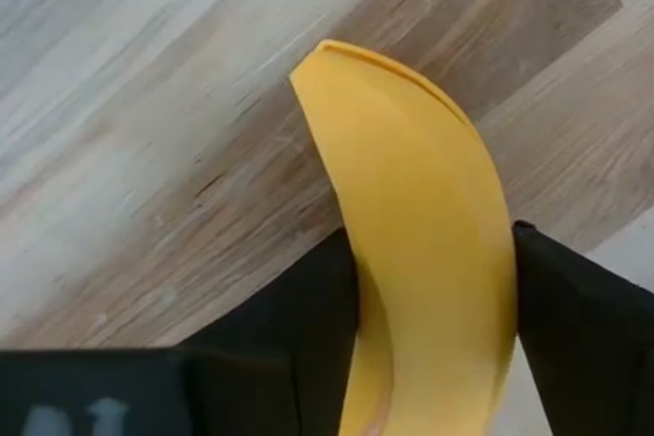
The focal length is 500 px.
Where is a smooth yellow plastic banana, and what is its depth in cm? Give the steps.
Position in the image: (407, 163)
Opposite edges: (351, 244), (508, 222)
Apparent size = sqrt((508 - 351)**2 + (244 - 222)**2) = 159 px
Real size ~ 2.6 cm
Distance = focal length * real size / apparent size = 500 * 2.6 / 159 = 8.2 cm
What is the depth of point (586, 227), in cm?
11.6
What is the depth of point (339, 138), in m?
0.08
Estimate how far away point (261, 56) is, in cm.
10.1
